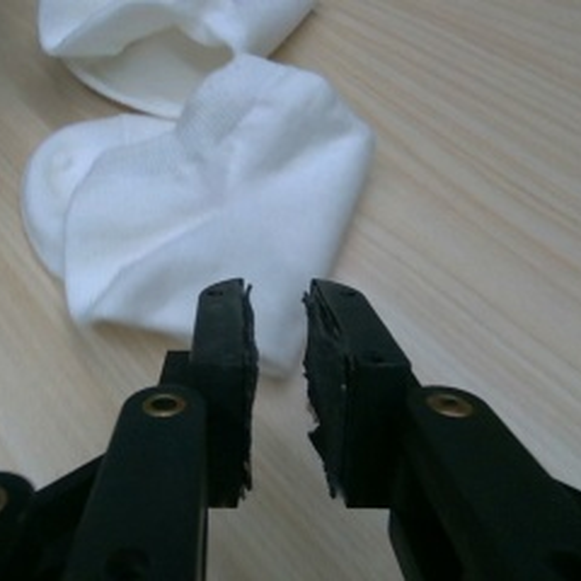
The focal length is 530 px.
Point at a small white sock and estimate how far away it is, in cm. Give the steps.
Pixel: (204, 202)
Edge pixels: (156, 330), (223, 70)
Size in pixels = √((223 - 156)² + (330 - 70)²) = 268 px
True size ≈ 7.7 cm
Distance = focal length × true size / size in pixels = 530 × 7.7 / 268 = 15.2 cm
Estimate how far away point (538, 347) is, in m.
0.142
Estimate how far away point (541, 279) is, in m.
0.152
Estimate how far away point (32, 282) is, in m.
0.157
